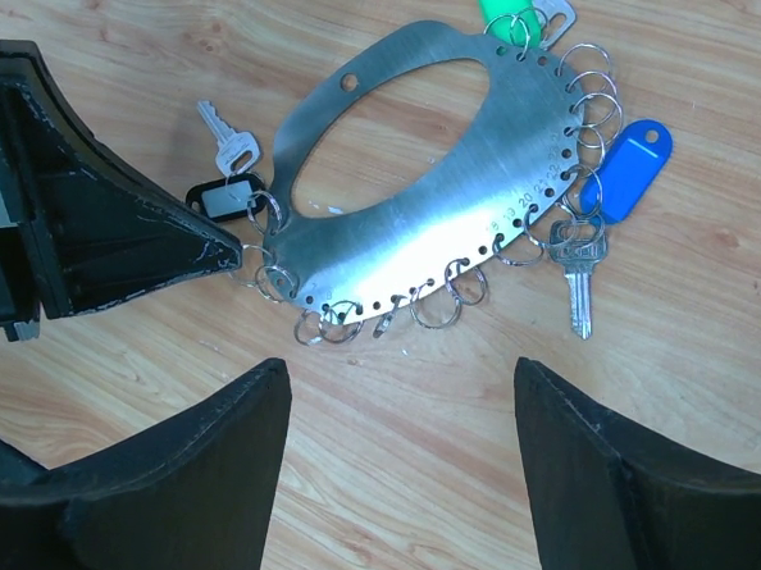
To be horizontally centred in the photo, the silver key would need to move right.
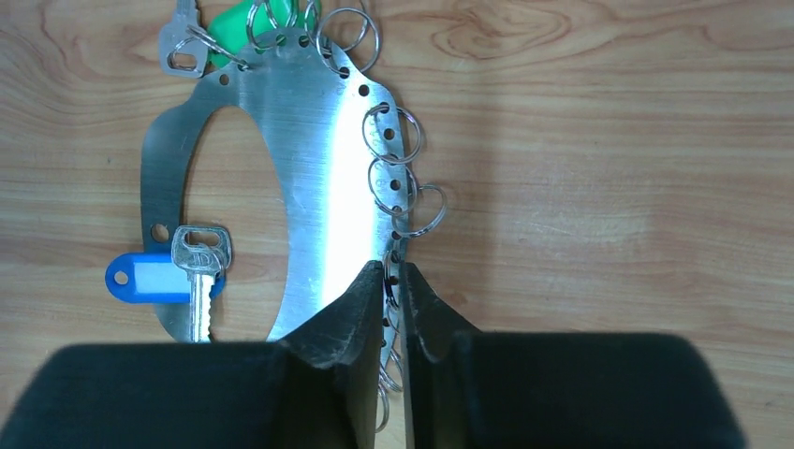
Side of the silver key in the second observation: left.
